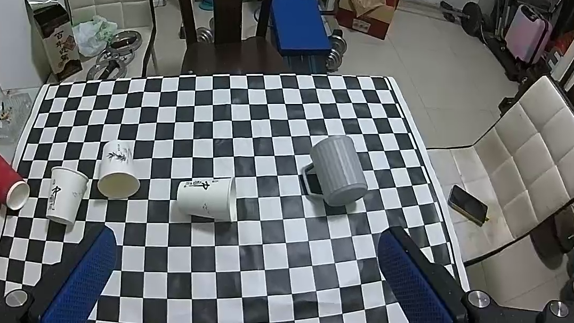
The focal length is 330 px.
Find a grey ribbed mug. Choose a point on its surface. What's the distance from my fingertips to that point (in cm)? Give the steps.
Where the fingertips would meet: pixel (249, 226), depth ~ 12.9 cm
Grey ribbed mug: pixel (336, 164), depth ~ 52.3 cm
Ahead = object depth - fingertip depth = 52.3 - 12.9 = 39.4 cm
Right of the fingertips ~ 14.5 cm
Down from the fingertips ~ 1.0 cm
Straight-line distance = sqrt(ahead**2 + right**2 + down**2) = sqrt(39.4**2 + 14.5**2 + 1.0**2) = 42.0 cm
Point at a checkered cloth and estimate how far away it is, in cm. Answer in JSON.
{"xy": [271, 316], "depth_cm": 43.8}
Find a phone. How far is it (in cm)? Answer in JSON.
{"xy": [460, 201], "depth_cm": 87.3}
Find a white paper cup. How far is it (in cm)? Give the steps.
Pixel: (211, 198)
Opposite edges: (205, 178), (207, 216)
Span in the image = sqrt((207 - 205)**2 + (216 - 178)**2) = 38 px
Actual span ~ 5.9 cm
Depth = focal length * actual span / span in the image = 330 * 5.9 / 38 = 51.2 cm
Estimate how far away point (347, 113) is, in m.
0.69
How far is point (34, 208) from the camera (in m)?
0.52
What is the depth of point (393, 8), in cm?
190.0
